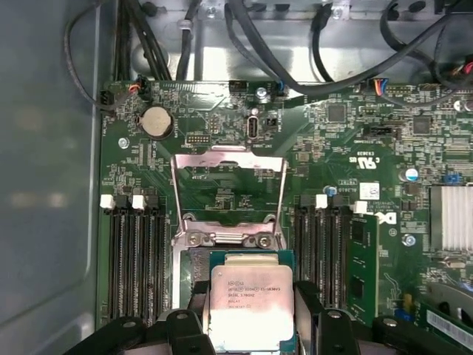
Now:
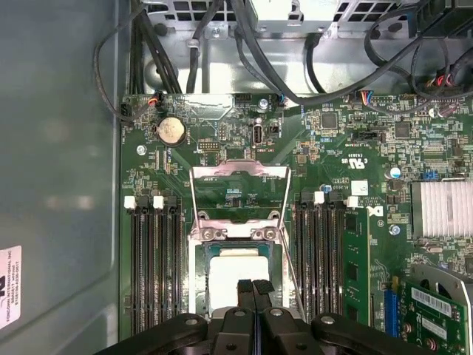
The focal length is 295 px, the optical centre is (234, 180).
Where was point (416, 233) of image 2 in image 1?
[434, 244]
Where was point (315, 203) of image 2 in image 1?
[317, 207]
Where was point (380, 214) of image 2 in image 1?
[393, 221]
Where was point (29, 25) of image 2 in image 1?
out of view
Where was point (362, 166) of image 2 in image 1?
[373, 166]
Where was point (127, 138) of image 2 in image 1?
[108, 130]
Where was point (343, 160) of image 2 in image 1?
[351, 159]
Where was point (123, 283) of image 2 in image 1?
[101, 291]
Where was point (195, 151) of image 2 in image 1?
[183, 146]
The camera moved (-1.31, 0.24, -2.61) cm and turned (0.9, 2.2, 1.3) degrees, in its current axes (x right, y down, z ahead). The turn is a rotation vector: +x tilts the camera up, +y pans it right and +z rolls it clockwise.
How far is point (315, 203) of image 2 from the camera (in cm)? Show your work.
Same point in image 1: (317, 207)
Lens distortion: small
Corrected for the turn = (317, 207) rotated by (-0.9, -2.2, -1.3) degrees = (306, 210)
Disparity in x = 306 - 315 = -9 px, too small to triangulate
Estimated depth ≈ 21.0 cm
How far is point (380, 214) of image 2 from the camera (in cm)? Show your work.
Same point in image 1: (393, 221)
Lens distortion: small
Corrected for the turn = (393, 221) rotated by (-0.9, -2.2, -1.3) degrees = (380, 221)
Disparity in y = 221 - 214 = 7 px, too small to triangulate
Estimated depth ≈ 22.6 cm
